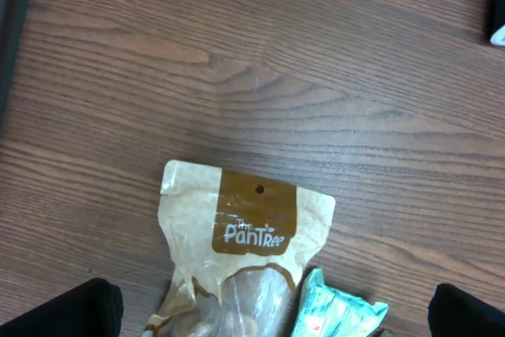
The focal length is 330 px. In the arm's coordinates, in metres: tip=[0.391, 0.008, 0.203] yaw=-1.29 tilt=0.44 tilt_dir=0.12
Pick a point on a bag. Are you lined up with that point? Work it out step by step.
Bag: pixel (242, 227)
Going straight down, the gripper lands at: (255, 222)
Offset right in the picture ≈ -0.010 m
Offset up in the picture ≈ -0.003 m
Picture right, in the arm's axes = (cos(yaw), sin(yaw)) = (cos(-1.29), sin(-1.29)) = (0.277, -0.961)
Picture up, in the arm's axes = (-sin(yaw), cos(yaw)) = (0.961, 0.277)
Move = offset right · picture right + offset up · picture up = -0.010 · (0.277, -0.961) + (-0.003) · (0.961, 0.277) = (-0.006, 0.009) m
New position = tip + move = (0.391, 0.008) + (-0.006, 0.009) = (0.385, 0.017) m
Distance to move = √((-0.006)² + 0.009²) = 0.011 m
Lined up (within 0.02 m)? 0.011 < 0.02, so yes
